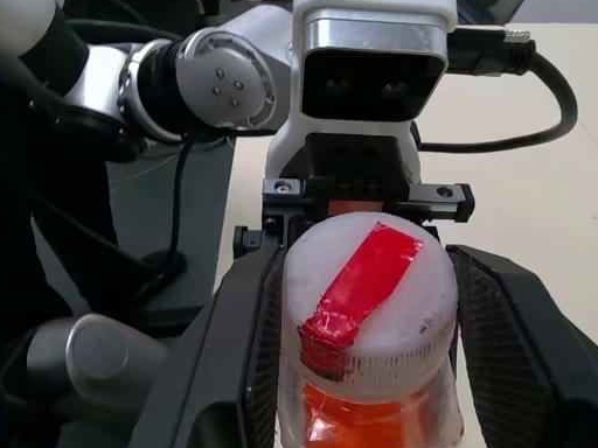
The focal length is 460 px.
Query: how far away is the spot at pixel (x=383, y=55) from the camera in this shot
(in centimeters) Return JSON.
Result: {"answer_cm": 11.3}
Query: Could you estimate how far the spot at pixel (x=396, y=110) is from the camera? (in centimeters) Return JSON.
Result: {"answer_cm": 14.6}
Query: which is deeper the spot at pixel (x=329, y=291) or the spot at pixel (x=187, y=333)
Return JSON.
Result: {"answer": "spot at pixel (x=329, y=291)"}
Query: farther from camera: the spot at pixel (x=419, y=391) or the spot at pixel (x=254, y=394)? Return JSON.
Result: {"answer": "spot at pixel (x=419, y=391)"}
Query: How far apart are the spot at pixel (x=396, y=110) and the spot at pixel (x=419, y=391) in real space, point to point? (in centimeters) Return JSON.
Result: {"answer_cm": 8.7}
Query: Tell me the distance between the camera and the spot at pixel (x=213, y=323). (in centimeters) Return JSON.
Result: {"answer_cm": 7.0}
